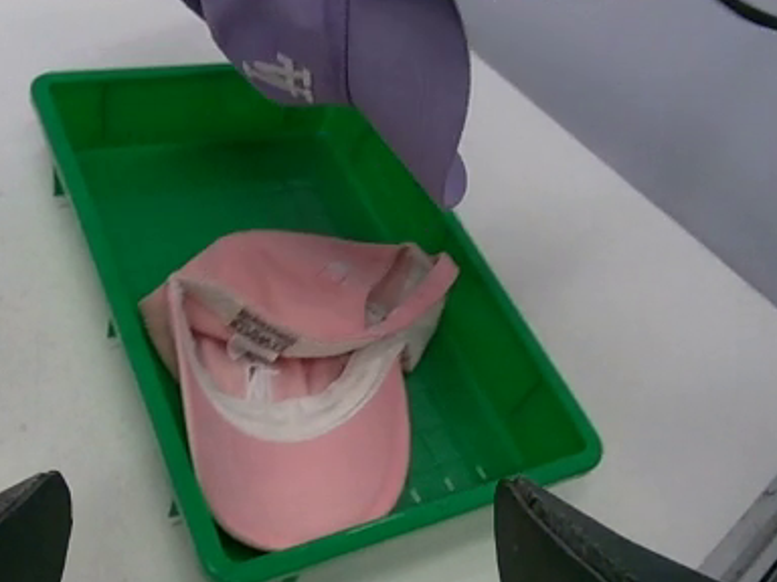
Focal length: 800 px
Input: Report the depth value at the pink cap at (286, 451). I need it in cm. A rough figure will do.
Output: 46
